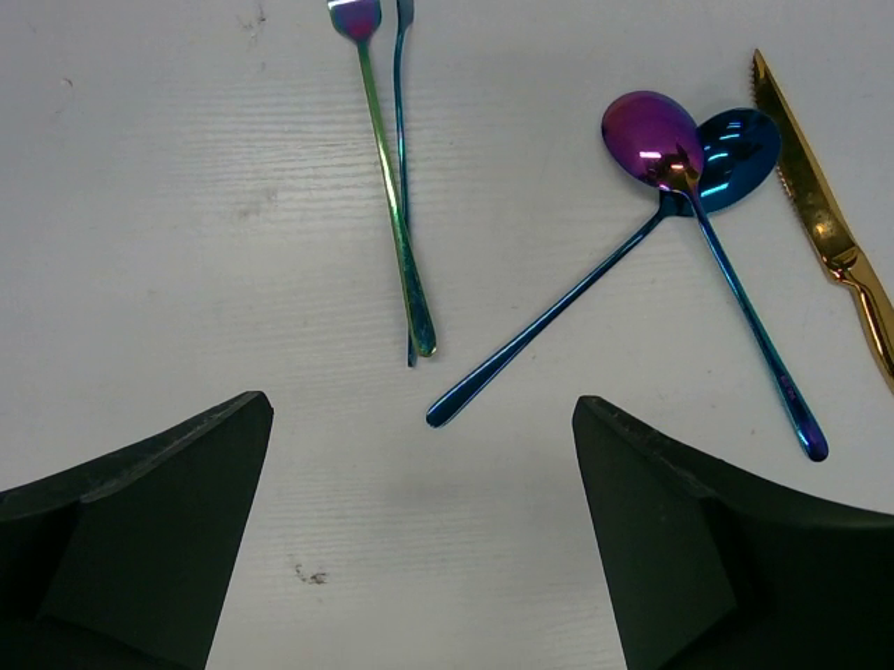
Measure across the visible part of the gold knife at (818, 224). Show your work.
Actual size ≈ 1.9 cm
Edges: (805, 231), (841, 213)
Apparent size = sqrt((841 - 805)^2 + (231 - 213)^2) = 40 px
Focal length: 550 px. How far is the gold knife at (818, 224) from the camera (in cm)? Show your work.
Depth = focal length * actual size / apparent size = 550 * 1.9 / 40 = 26.1 cm
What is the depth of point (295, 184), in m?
0.260
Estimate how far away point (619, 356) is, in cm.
27.0
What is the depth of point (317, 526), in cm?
27.6
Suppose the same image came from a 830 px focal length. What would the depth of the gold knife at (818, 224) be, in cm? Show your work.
Depth = focal length * actual size / apparent size = 830 * 1.9 / 40 = 39.4 cm
